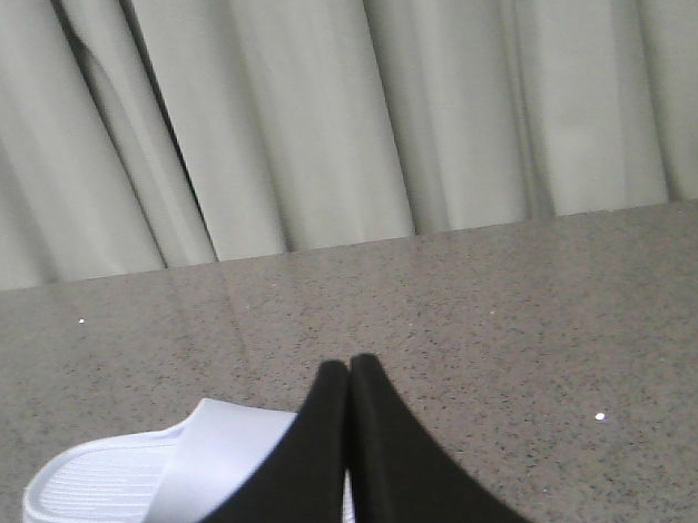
Operator: Would the point at column 291, row 205 be farther from the viewpoint than the point at column 687, row 472? True or false?
Robot: true
Operator: Depth estimate for the slipper at pixel column 135, row 467, please. Roughly is fine. Don't use digits.
Robot: three hundred sixty-two millimetres
Operator: If I drew a straight line from the point at column 672, row 352 to the slipper at pixel column 135, row 467, how long would it be? Roughly is fine. Don't use digits.
Robot: three hundred seventy-eight millimetres
Operator: the depth at the point at column 562, row 73? Roughly is fine. Don't use digits.
Robot: five hundred eighty-four millimetres
Operator: camera to the point at column 286, row 417 distance pls
Roughly is fine. Don't use digits.
Robot: three hundred forty-six millimetres
